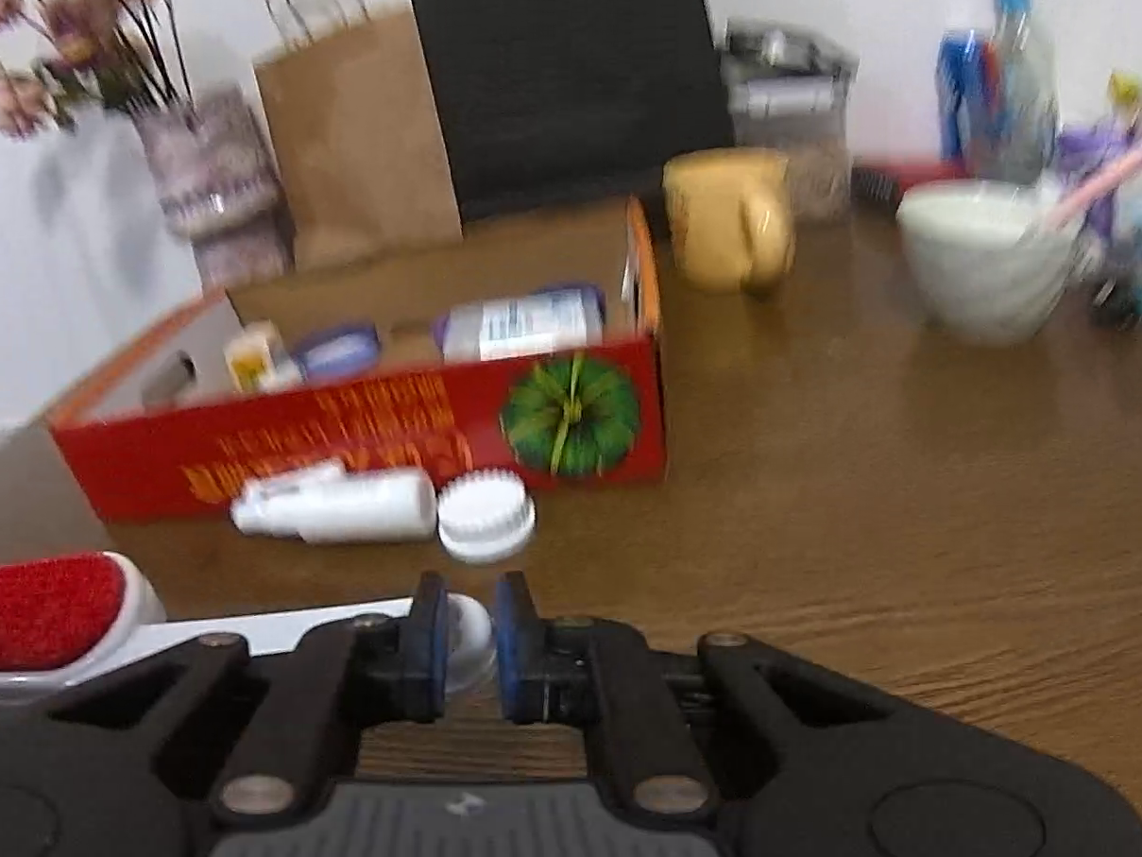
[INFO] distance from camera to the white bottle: 304 millimetres
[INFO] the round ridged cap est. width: 41 millimetres
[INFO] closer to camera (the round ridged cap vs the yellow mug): the round ridged cap
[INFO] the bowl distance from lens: 293 millimetres
